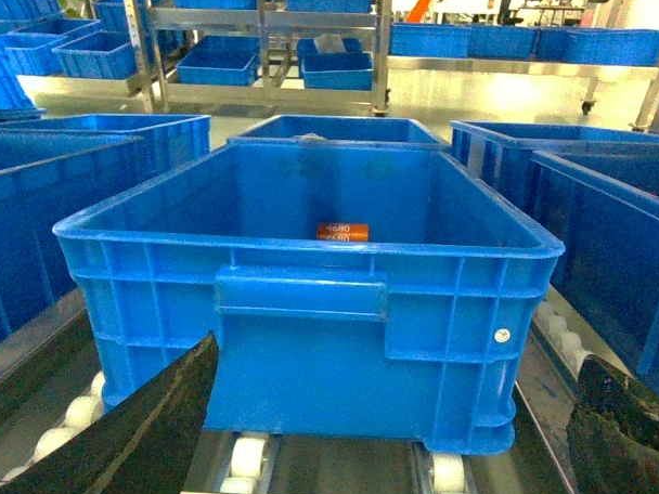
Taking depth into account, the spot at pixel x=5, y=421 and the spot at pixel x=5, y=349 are 6.6 centimeters apart.
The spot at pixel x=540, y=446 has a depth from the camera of 31.3 centimeters.
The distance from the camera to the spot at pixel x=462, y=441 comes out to 30.7 centimeters.
